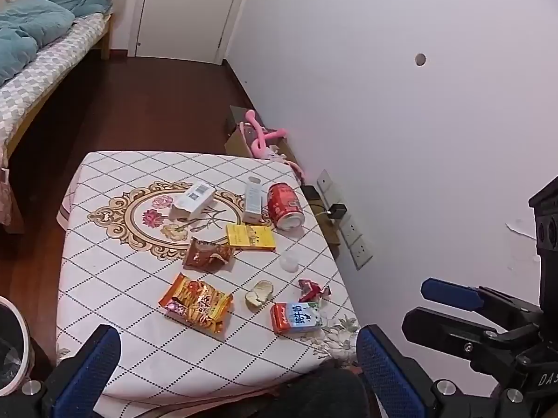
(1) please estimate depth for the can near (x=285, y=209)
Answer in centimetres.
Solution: 59.2 cm.
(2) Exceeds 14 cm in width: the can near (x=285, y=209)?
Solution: No.
